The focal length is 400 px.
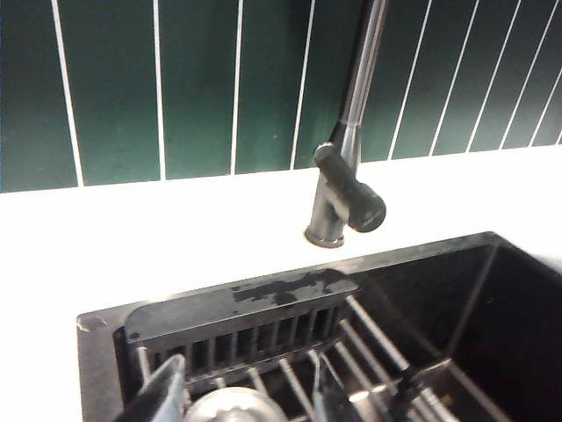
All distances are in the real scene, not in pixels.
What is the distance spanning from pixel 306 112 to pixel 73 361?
0.335 meters

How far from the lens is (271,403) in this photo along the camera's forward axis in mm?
336

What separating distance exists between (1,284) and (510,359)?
0.562 meters

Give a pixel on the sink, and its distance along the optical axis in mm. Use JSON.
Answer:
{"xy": [475, 308], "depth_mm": 540}

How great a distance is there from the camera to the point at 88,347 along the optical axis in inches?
11.58

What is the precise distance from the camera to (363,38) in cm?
35.6

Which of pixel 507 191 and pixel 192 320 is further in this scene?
pixel 507 191

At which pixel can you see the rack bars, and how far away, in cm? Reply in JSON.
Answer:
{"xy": [378, 333], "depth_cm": 34.9}

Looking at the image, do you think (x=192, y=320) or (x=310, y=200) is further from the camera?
(x=310, y=200)

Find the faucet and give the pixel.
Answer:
(346, 149)

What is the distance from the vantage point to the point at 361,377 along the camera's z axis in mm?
385

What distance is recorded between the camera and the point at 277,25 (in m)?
0.400

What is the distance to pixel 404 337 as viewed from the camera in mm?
514

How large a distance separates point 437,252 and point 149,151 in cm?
34.0

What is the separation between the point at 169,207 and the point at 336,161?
20.2 centimetres

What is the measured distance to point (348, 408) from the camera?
7.8cm

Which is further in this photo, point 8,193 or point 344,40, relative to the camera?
point 344,40

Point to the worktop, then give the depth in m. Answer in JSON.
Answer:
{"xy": [176, 237], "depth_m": 0.436}

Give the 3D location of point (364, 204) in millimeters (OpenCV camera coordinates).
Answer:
(71, -7, 368)

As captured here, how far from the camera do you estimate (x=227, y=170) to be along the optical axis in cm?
45.7

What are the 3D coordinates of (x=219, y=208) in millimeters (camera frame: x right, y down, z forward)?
(-81, -4, 466)
